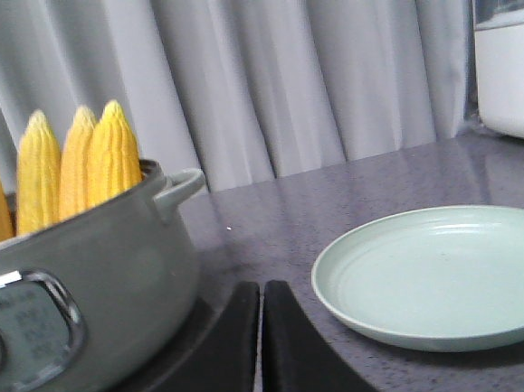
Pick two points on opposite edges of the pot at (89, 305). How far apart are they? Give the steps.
True size ≈ 12.1 cm
Opposite edges: (48, 229), (127, 374)
Apparent size = √((127 - 48)² + (374 - 229)²) = 165 px
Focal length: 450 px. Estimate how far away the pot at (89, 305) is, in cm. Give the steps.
Distance from the camera = focal length × true size / apparent size = 450 × 12.1 / 165 = 33.0 cm
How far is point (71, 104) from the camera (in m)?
0.780
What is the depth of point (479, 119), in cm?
71.7
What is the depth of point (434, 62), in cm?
73.2
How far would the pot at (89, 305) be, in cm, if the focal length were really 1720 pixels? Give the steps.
Distance from the camera = focal length × true size / apparent size = 1720 × 12.1 / 165 = 126.1 cm
